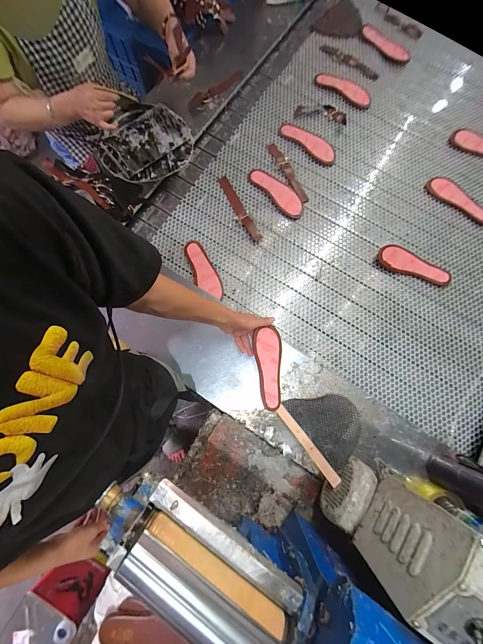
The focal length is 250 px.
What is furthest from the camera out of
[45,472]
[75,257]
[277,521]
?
[277,521]

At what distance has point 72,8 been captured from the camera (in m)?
0.694

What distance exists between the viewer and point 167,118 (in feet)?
2.484

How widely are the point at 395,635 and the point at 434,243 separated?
901 mm

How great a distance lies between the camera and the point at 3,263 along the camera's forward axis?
16.6cm

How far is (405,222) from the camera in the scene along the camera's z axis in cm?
81.5

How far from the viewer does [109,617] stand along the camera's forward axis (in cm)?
54.3

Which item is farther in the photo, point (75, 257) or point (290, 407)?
point (290, 407)

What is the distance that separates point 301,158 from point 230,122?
26.5 centimetres

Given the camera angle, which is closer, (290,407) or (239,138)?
(290,407)

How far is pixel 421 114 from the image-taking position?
35.82 inches

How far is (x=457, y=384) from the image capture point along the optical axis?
72.1 centimetres

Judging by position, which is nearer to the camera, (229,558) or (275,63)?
(229,558)

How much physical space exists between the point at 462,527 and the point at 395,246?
703 mm

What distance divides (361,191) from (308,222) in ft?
0.678

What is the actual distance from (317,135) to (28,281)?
3.241 feet

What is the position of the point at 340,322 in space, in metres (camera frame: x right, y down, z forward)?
(0.297, 0.003, 0.764)

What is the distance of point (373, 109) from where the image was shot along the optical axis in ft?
2.898

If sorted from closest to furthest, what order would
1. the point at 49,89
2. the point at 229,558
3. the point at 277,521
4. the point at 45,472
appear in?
the point at 45,472, the point at 229,558, the point at 277,521, the point at 49,89

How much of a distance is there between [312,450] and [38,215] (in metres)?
0.673

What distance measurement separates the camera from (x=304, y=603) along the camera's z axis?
37.1 centimetres

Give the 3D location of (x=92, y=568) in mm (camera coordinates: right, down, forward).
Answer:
(-664, 1102, 1135)

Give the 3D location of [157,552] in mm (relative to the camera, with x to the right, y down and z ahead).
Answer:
(-112, 306, 337)
